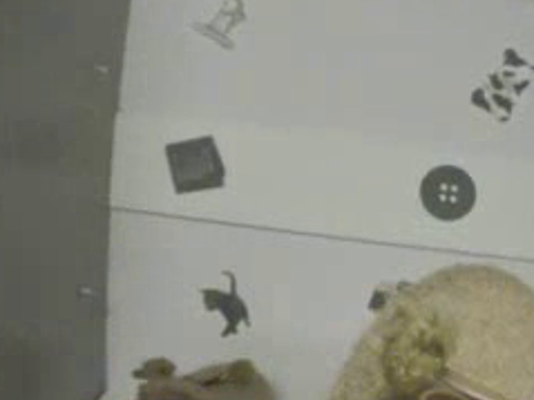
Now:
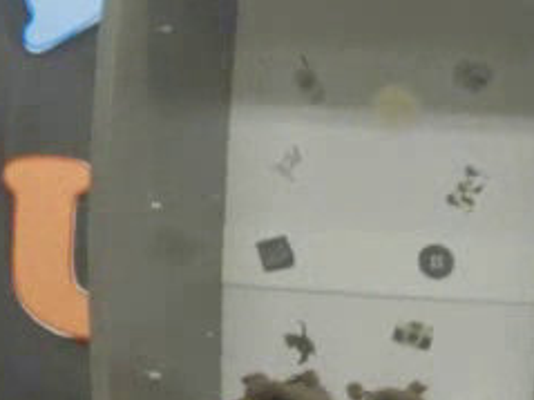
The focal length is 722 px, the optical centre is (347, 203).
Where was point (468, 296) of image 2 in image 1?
[492, 248]
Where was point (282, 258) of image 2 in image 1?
[206, 171]
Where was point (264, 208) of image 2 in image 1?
[183, 92]
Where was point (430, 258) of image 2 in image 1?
[439, 186]
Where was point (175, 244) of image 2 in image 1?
[31, 139]
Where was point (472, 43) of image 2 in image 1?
out of view
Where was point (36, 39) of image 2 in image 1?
out of view
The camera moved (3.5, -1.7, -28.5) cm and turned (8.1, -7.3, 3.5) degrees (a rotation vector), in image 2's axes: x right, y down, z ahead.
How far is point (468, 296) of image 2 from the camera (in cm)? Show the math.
Same point in image 1: (492, 248)
Lens distortion: too large to triangulate
Depth by eye ~ 73.5 cm
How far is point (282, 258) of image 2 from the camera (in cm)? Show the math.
Same point in image 1: (206, 171)
Lens distortion: too large to triangulate
Depth by eye ~ 76.2 cm
